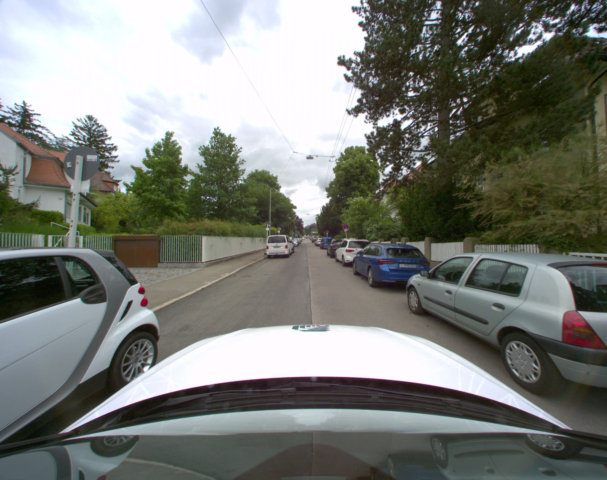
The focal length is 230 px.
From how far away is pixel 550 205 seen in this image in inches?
234

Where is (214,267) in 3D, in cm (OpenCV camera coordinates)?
(-509, 153, 1239)

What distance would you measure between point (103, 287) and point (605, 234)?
9.45 metres

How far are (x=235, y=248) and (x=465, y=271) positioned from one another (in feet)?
54.3

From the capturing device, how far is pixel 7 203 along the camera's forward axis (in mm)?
10548

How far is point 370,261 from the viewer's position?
7789 mm

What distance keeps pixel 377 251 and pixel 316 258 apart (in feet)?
35.3

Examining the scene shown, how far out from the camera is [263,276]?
32.1 feet

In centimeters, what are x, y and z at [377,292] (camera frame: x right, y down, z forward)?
(209, 159, 678)

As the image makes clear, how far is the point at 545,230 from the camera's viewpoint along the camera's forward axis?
18.7ft

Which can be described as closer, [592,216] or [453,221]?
[592,216]

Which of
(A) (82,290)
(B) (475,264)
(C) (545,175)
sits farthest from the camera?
(C) (545,175)

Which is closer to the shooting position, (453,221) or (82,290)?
(82,290)

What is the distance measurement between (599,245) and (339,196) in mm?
36776

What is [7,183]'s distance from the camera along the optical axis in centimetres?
1349

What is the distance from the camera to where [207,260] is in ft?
42.0

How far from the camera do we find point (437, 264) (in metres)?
4.31

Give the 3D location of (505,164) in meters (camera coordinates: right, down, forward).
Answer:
(5.65, -2.08, 6.47)

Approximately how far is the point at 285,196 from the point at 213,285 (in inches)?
1519

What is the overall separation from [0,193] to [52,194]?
35.4 ft

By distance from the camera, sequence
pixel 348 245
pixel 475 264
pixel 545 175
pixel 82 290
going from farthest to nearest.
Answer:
1. pixel 348 245
2. pixel 545 175
3. pixel 475 264
4. pixel 82 290

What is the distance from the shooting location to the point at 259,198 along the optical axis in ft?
118

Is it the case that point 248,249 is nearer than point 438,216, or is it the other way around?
point 438,216
